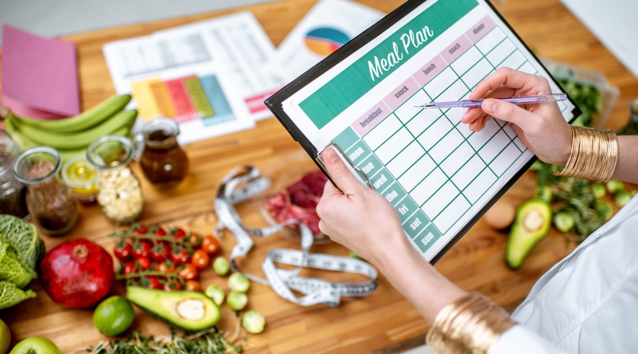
(1) Tell me how long the glass jar with lid seen at column 46, row 190 is, end to end. Use inches.
Solution: 4.3
(2) The purple pen seen at column 510, row 100 — real length? Use inches.
Solution: 6.1
(3) Can you estimate how long the halved avocado seen at column 177, row 307 is? Use inches.
Solution: 4.3
(4) Compare the depth of the purple pen seen at column 510, row 100 and the green banana bunch seen at column 81, row 118; which is closer to the camera?
Solution: purple pen
